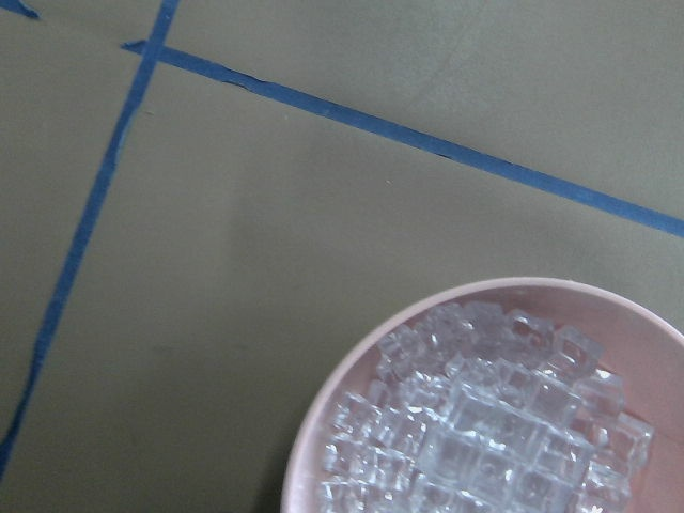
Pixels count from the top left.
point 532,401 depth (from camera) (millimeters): 255
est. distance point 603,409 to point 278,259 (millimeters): 199
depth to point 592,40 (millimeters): 310
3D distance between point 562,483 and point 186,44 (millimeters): 328
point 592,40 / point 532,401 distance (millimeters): 226
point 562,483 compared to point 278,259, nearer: point 562,483
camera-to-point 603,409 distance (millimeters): 259
